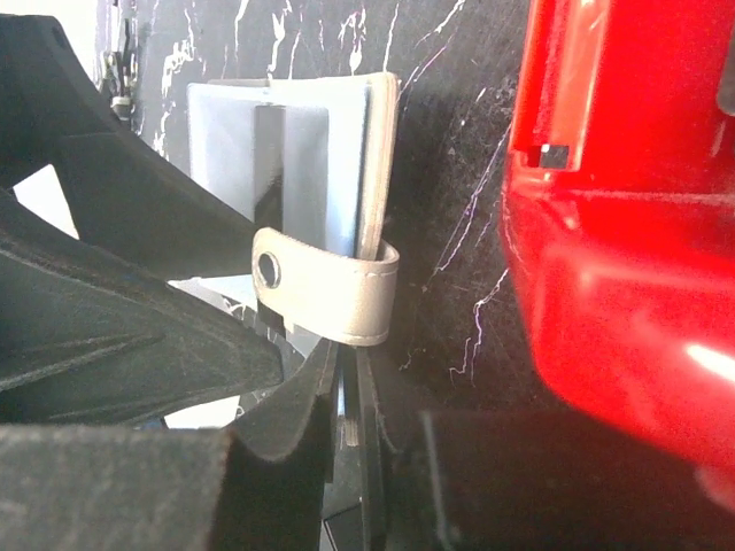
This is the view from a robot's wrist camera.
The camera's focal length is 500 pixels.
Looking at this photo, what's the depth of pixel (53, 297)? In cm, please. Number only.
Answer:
11.3
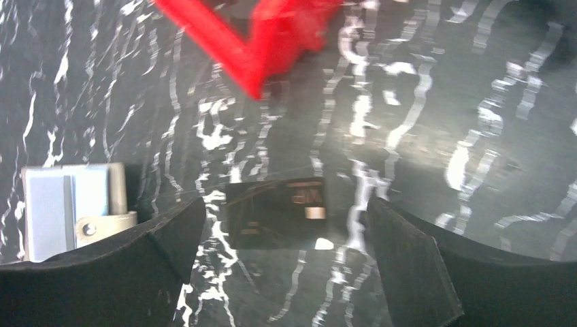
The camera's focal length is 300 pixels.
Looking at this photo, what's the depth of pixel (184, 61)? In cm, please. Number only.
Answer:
25.2
